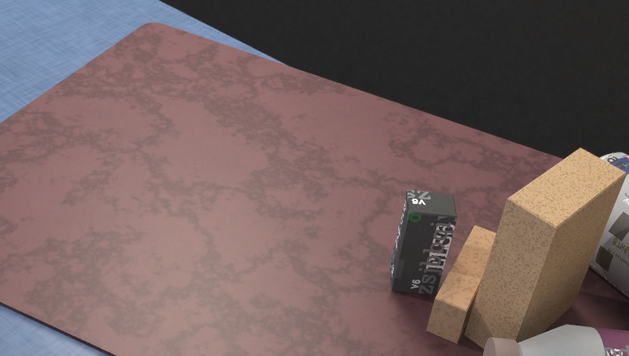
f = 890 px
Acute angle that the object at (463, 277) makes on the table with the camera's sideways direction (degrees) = 64°
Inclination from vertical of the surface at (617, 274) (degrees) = 13°
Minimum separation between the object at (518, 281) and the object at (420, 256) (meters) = 0.03 metres
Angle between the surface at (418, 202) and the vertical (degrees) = 90°
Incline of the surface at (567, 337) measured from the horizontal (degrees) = 28°
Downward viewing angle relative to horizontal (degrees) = 37°
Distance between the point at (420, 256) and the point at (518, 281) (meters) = 0.07 metres
